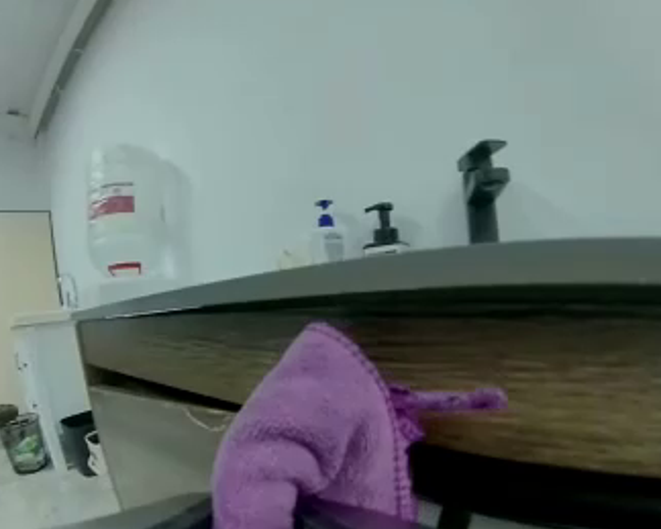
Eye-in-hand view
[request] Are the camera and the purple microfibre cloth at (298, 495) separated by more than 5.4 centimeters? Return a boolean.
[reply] true
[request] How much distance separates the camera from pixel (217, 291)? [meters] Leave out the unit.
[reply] 0.146
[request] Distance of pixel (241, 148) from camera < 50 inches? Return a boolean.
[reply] true
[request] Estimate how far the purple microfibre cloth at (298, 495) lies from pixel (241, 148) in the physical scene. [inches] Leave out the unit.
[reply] 34.0
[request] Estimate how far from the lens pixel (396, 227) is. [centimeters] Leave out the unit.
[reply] 60.3
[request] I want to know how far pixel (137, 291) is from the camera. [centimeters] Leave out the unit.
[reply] 81.8
